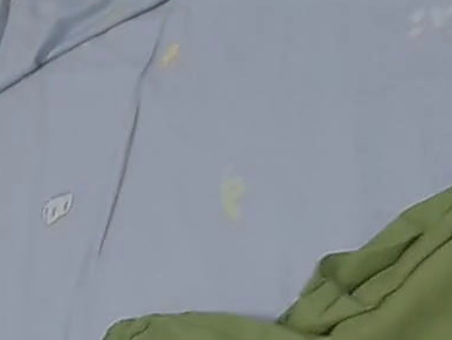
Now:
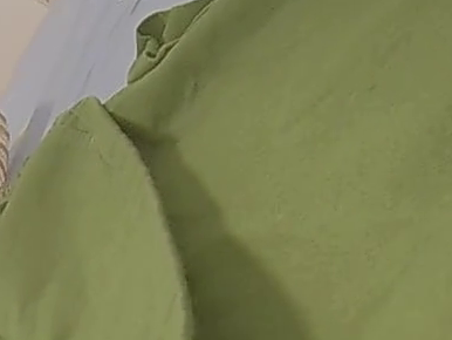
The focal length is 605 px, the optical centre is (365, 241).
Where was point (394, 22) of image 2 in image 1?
out of view
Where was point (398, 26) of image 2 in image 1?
out of view
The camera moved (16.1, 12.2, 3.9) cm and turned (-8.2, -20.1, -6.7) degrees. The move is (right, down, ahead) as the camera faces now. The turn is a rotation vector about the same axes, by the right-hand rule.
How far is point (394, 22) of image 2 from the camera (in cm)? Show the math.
Same point in image 1: out of view, so can't triangulate
Depth by eye ≈ 17.1 cm
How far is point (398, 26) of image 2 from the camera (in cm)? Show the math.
Same point in image 1: out of view, so can't triangulate
Depth by eye ≈ 16.8 cm
